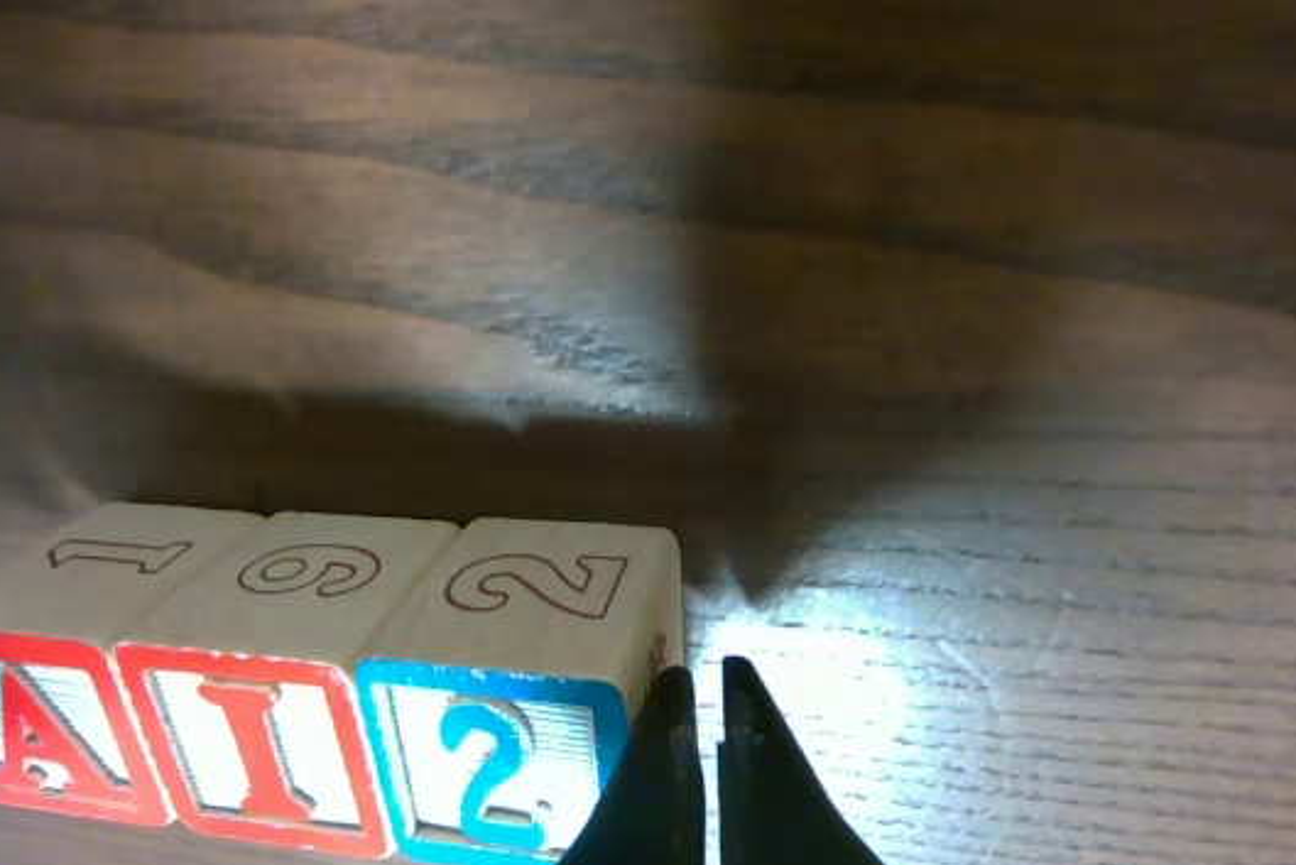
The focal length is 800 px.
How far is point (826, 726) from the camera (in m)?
0.11
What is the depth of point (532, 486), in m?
0.10
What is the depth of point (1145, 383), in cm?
8.5
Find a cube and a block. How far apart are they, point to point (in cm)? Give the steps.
Cube: pixel (236, 657), depth: about 8.6 cm
Block: pixel (8, 640), depth: about 9.1 cm
Offset across the image: about 2.9 cm
Depth offset = 9.1 - 8.6 = 0.5 cm
Distance = sqrt(offset across the image^2 + depth offset^2) = sqrt(2.9^2 + 0.5^2) = 2.9 cm
